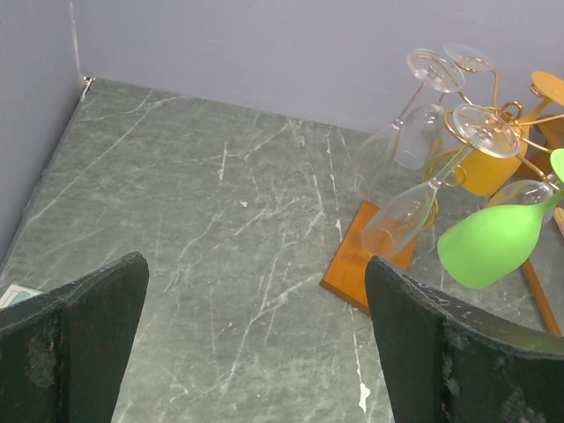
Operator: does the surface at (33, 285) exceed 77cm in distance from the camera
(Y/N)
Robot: N
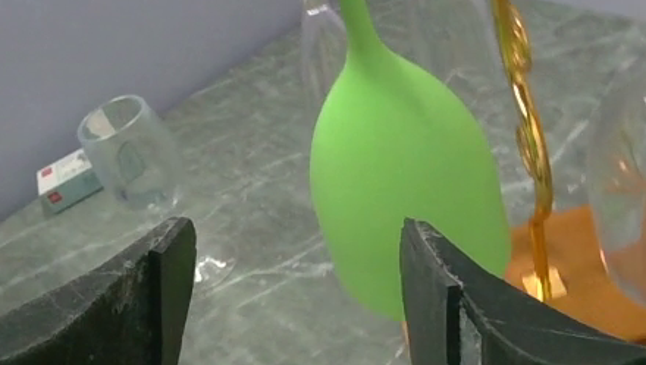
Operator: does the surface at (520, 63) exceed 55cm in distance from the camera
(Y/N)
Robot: N
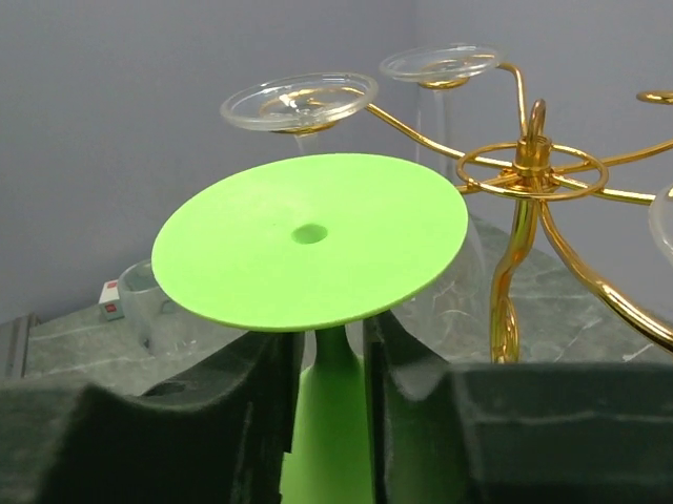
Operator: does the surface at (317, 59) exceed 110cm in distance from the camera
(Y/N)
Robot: N
